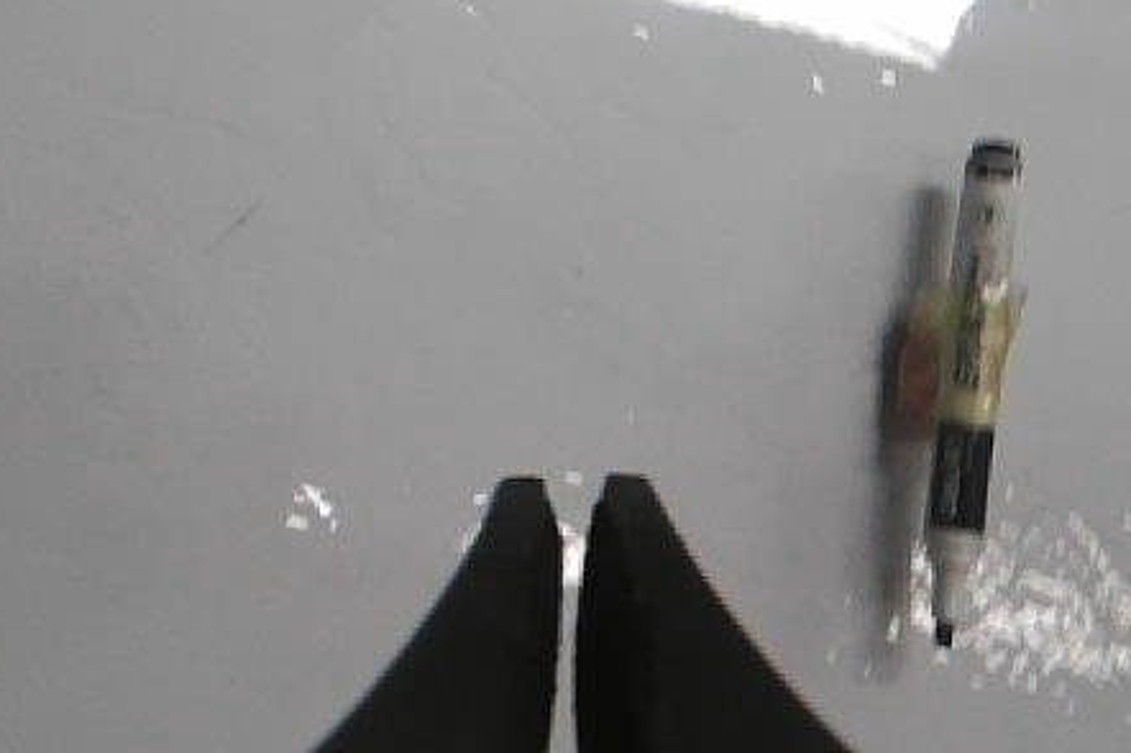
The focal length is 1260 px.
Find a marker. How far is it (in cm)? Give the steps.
Location: (983, 306)
Edge pixels: (949, 647), (999, 142)
Size in the image = √((999 - 949)² + (647 - 142)²) = 507 px
Physical size ≈ 13.0 cm
Depth = focal length · physical size / size in the image = 1260 · 13.0 / 507 = 32.3 cm
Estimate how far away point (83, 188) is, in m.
0.303
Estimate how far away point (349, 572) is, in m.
0.307
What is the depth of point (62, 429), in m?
0.294
